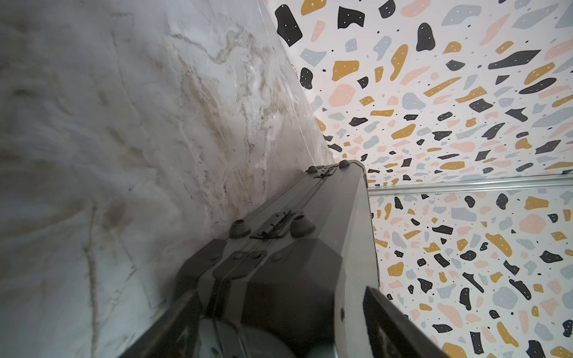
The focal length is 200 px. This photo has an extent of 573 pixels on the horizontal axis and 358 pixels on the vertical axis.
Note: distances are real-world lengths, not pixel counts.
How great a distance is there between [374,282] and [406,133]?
0.440 meters

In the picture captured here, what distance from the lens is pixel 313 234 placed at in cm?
12.6

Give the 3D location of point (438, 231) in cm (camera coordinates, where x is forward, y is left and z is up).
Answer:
(70.3, -54.6, -14.8)

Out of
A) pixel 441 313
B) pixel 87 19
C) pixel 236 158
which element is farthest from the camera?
pixel 441 313

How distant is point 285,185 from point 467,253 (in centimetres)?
73.2

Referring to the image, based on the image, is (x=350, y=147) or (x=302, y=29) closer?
(x=302, y=29)

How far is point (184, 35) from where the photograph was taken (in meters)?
0.152

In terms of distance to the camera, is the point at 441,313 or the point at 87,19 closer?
the point at 87,19

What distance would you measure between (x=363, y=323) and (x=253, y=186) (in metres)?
0.153

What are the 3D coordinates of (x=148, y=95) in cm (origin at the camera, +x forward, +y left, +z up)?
(12.7, 8.5, 5.4)

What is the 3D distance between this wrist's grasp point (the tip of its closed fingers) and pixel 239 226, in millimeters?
75

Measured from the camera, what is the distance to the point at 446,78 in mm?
378

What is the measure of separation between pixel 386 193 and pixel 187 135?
2.655ft

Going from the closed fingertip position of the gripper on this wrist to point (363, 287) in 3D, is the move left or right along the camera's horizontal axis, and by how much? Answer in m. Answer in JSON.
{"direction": "right", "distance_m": 0.055}

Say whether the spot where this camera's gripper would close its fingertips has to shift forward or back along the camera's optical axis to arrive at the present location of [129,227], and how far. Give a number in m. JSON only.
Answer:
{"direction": "forward", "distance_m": 0.019}

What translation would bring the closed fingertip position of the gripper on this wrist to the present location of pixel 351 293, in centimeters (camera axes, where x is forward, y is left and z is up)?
(1.0, -3.6, -0.2)

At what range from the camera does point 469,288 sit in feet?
2.066

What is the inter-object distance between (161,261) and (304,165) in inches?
10.94

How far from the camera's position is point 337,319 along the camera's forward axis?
0.262ft

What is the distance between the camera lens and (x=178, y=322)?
74 mm

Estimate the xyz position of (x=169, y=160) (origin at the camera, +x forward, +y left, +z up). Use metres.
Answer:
(0.137, 0.078, 0.017)

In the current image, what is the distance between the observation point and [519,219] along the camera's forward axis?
628mm

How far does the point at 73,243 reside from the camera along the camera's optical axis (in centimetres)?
9.3

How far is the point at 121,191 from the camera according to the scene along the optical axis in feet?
0.366

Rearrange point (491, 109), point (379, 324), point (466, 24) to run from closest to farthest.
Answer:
point (379, 324)
point (466, 24)
point (491, 109)

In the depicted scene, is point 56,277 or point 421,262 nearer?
point 56,277

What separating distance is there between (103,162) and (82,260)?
4.6cm
